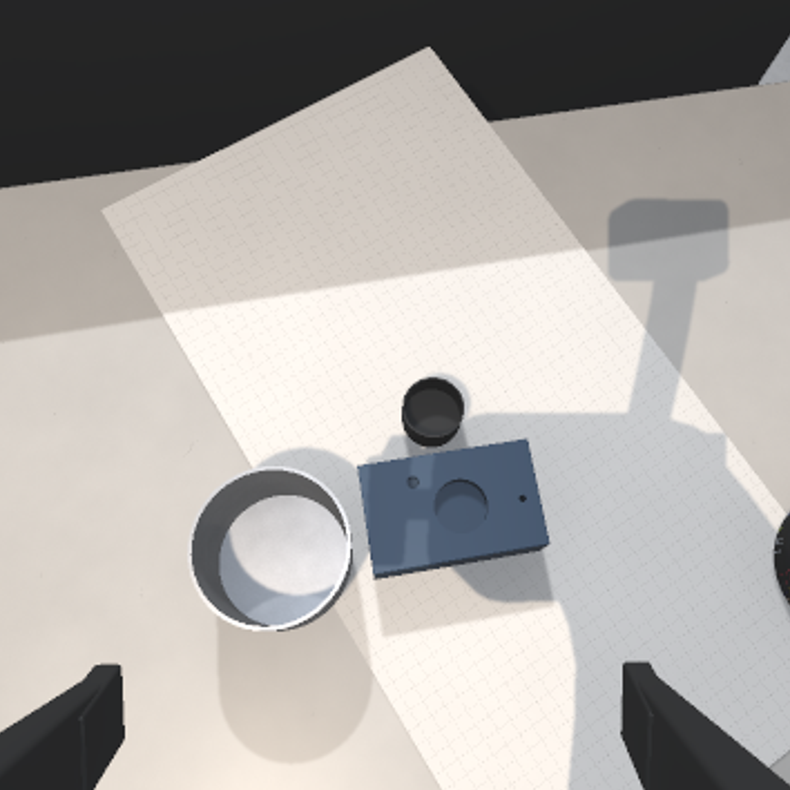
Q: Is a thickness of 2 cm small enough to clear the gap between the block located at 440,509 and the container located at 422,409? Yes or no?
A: no
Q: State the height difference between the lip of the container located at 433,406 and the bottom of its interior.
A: 2 cm
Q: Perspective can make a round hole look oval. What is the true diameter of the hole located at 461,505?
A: 3 cm
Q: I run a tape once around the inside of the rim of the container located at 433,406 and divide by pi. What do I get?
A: 3 cm
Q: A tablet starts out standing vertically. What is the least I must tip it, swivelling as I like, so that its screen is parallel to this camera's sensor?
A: 73°
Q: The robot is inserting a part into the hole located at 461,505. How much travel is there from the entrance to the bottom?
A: 1 cm
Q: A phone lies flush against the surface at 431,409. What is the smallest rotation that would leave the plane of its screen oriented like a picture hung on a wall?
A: 90°
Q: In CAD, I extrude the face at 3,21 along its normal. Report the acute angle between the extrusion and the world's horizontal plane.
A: 0°
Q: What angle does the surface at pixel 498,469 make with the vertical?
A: 90°
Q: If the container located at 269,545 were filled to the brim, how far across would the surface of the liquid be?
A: 8 cm
